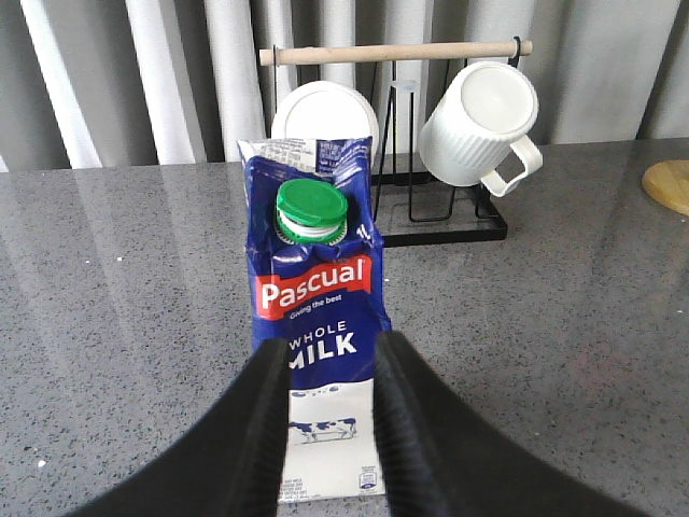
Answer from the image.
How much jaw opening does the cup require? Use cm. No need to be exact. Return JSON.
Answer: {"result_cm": 10}
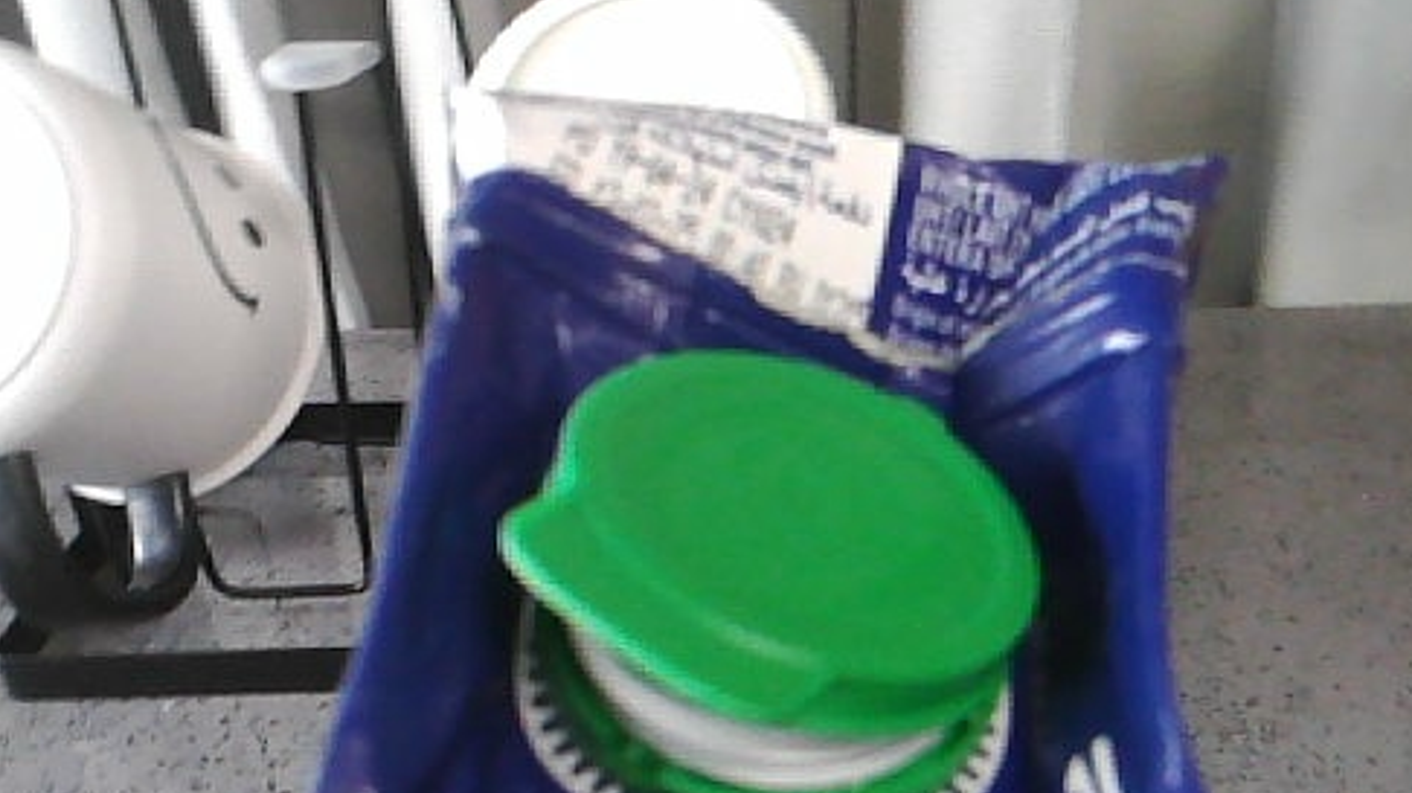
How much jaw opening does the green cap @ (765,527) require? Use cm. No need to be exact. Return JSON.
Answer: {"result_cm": 3}
